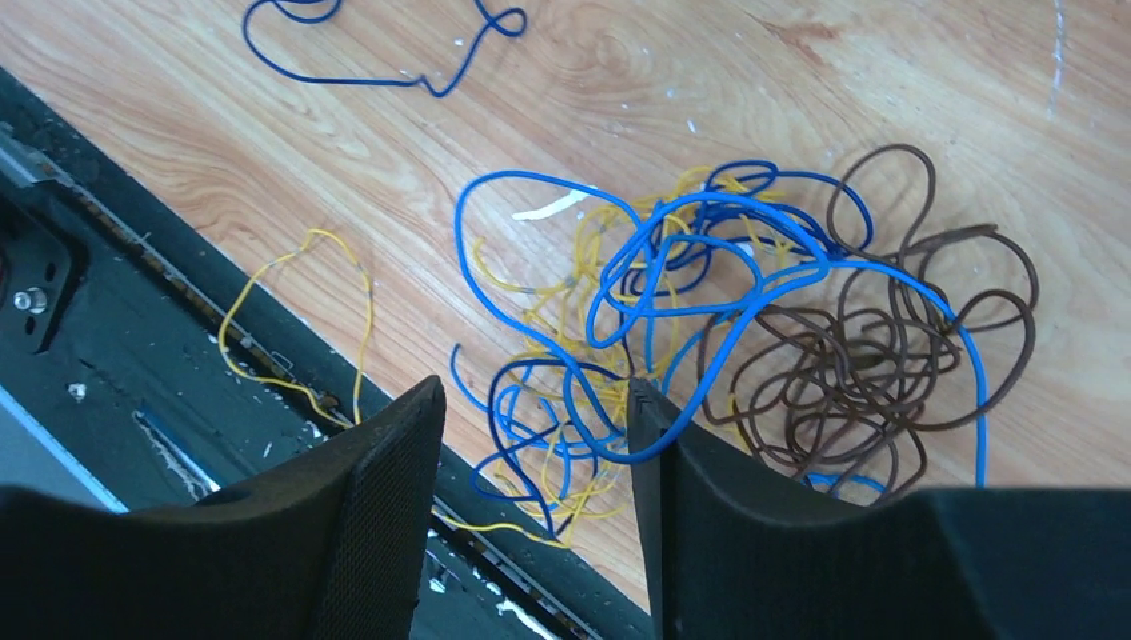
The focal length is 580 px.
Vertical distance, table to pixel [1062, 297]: 0.000 meters.
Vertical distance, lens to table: 0.211 meters.
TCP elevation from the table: 0.074 meters.
